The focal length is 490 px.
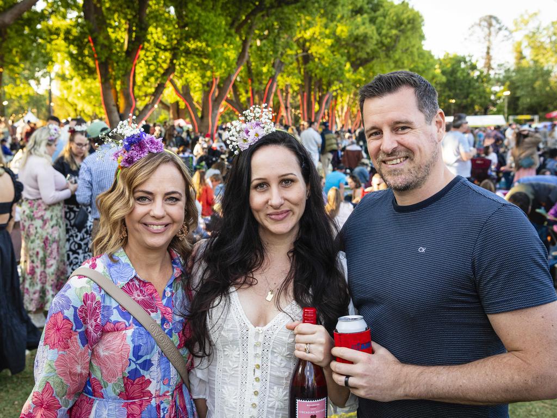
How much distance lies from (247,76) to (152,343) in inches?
1104

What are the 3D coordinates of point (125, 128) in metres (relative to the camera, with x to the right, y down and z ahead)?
(-0.76, -0.40, 2.45)

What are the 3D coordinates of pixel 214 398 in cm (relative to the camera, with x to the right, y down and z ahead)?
(-30, 87, 226)

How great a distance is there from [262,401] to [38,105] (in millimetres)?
75653

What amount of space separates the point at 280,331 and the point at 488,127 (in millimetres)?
53524

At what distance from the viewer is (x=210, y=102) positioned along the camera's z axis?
2234 centimetres

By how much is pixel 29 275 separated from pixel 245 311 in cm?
507

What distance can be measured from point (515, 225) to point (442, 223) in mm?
256

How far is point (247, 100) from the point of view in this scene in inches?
1396

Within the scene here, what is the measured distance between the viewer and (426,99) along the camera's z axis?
195 cm

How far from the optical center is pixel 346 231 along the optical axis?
2326 mm

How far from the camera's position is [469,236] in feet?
5.72

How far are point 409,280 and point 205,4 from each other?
53.6 feet

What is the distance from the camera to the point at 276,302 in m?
2.24

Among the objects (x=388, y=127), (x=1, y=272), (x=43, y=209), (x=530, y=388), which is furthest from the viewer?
(x=43, y=209)

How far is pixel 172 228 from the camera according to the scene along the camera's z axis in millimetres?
2301

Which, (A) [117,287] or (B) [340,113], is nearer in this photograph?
(A) [117,287]

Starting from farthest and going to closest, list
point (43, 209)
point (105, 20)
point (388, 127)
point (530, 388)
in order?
point (105, 20) → point (43, 209) → point (388, 127) → point (530, 388)

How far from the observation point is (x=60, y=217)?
634cm

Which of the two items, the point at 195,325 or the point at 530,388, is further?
the point at 195,325

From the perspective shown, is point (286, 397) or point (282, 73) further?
point (282, 73)

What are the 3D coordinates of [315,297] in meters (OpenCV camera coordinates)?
(0.17, 0.40, 2.22)

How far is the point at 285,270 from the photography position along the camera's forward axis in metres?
2.38
